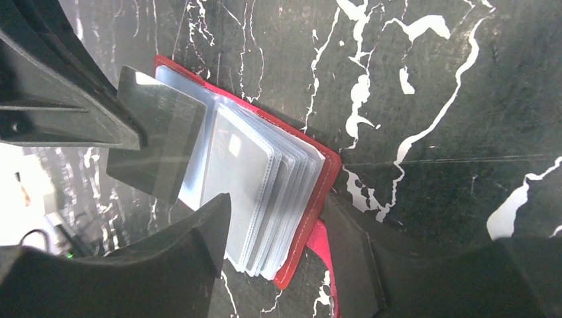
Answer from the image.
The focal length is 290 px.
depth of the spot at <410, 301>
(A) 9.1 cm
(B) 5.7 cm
B
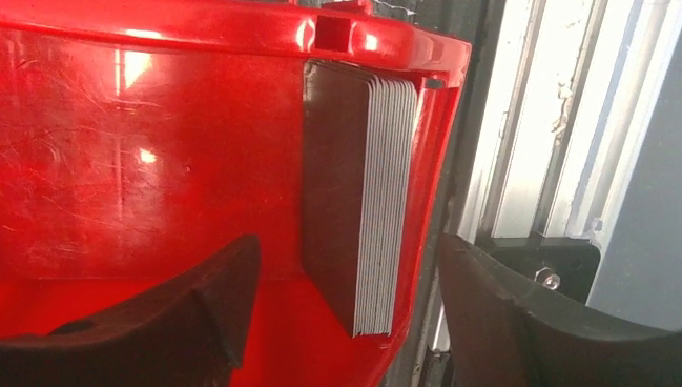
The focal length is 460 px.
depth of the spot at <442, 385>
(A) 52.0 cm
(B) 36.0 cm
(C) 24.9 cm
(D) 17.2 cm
C
